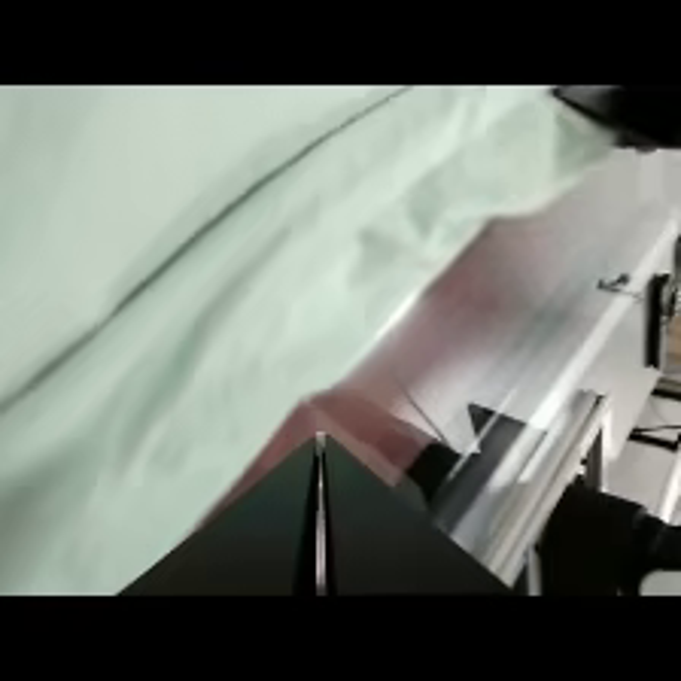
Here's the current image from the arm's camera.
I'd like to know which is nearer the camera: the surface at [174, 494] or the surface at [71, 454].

the surface at [71, 454]

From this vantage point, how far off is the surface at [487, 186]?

19 in

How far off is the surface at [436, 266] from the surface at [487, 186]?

3 in

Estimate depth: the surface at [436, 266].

18 in

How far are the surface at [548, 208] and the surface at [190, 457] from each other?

16 in

